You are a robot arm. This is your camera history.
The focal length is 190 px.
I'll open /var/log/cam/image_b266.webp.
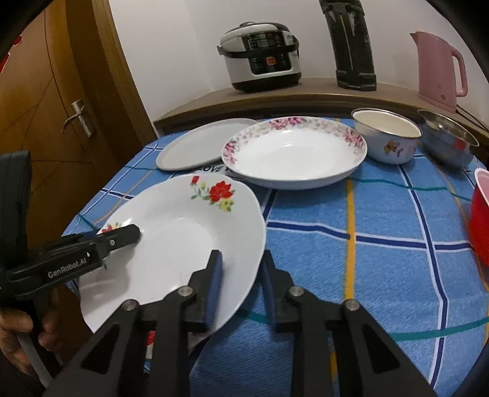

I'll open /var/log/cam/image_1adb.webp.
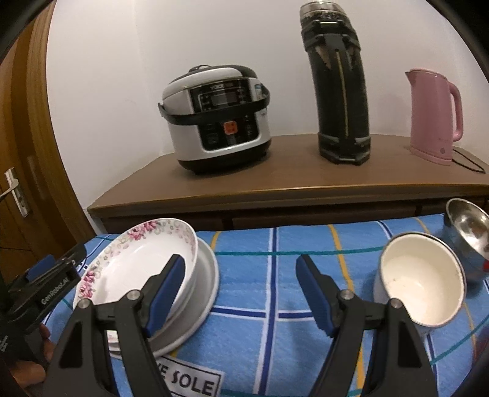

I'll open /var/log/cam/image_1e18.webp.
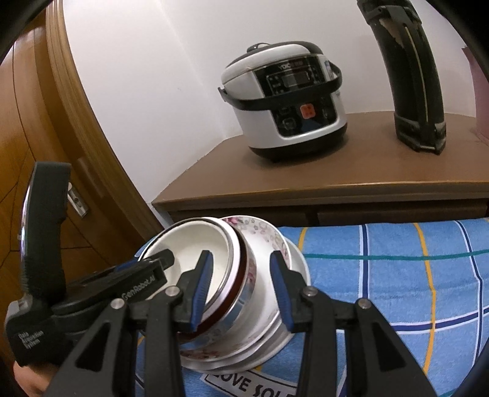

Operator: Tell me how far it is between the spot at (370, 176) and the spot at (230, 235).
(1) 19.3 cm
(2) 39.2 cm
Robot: 1
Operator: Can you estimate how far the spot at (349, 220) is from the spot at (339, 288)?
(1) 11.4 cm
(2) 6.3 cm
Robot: 1
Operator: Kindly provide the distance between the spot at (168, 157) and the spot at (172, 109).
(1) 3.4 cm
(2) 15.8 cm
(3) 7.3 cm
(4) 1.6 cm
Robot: 2
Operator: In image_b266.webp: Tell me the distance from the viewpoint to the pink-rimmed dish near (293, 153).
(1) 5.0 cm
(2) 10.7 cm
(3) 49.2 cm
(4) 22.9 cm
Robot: 4
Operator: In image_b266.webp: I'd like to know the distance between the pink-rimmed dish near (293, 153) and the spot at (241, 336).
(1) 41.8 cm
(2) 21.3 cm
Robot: 2
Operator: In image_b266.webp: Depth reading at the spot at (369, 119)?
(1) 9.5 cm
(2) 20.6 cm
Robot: 2
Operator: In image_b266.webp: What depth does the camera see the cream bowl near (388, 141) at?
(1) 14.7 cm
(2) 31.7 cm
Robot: 1
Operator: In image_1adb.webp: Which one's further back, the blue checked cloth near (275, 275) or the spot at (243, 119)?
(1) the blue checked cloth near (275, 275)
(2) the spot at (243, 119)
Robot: 2
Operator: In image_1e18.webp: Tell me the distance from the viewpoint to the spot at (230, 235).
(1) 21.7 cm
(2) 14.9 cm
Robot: 2
